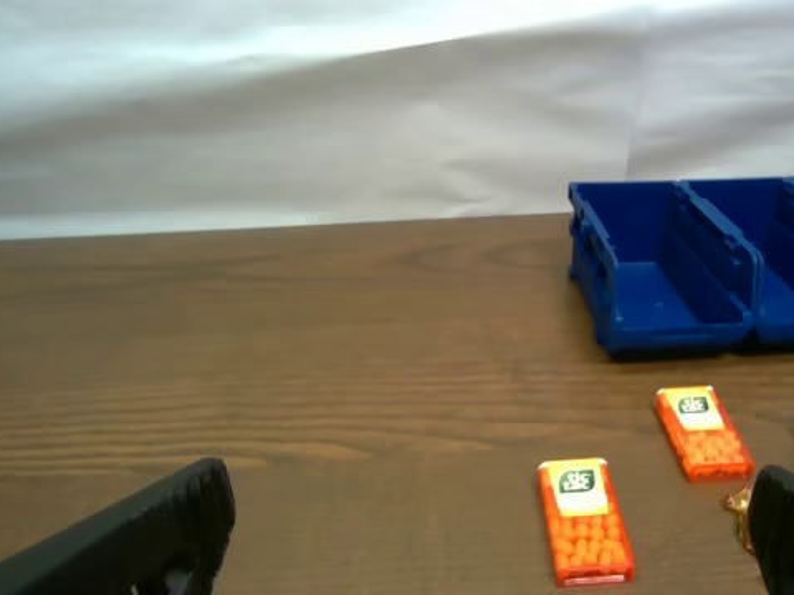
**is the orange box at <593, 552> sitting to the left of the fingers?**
no

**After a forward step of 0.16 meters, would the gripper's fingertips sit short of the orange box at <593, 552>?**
no

